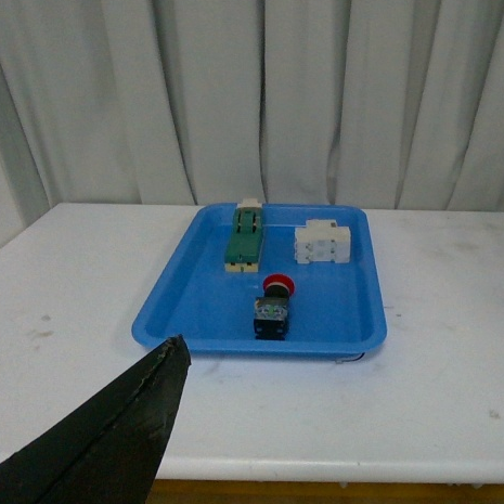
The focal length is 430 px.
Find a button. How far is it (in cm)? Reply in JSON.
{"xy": [274, 307], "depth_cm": 47.6}
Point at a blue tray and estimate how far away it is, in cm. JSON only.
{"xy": [188, 309], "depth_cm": 52.3}
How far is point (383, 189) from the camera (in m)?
0.726
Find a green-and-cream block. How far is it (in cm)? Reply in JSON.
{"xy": [244, 236], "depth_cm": 62.4}
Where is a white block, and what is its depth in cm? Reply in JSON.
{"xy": [324, 244], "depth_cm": 60.2}
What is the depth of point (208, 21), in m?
0.589
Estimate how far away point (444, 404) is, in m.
0.410
